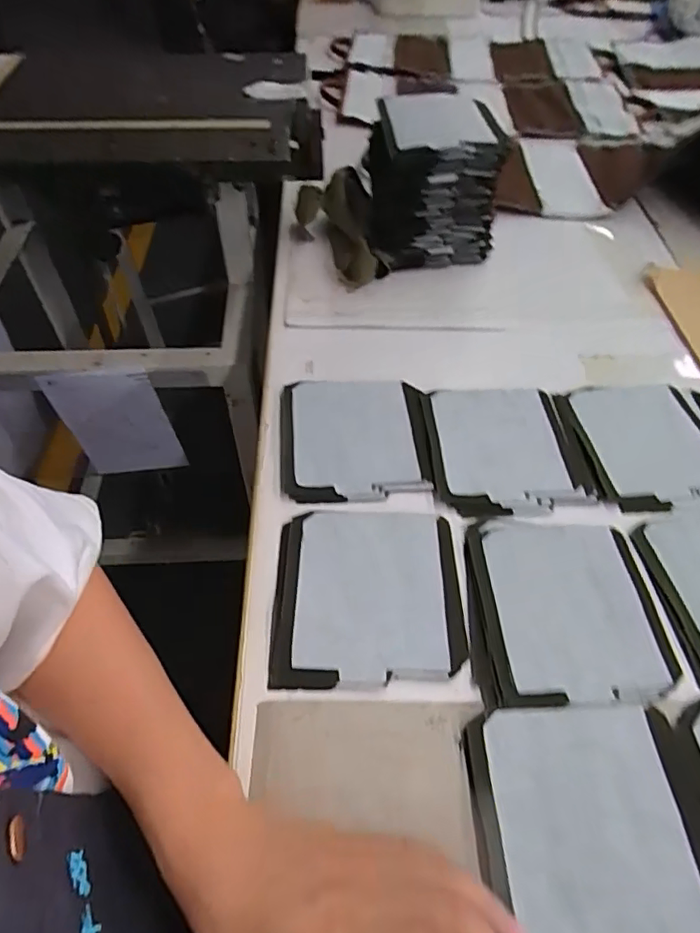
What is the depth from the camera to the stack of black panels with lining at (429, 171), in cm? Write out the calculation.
Opposite edges: (437, 93), (437, 267)
Real span parallel to the image plane: about 20.9 cm
Span in the image = 267 - 93 = 174 px
Focal length: about 550 px
Depth = focal length * real span / span in the image = 550 * 20.9 / 174 = 66.1 cm
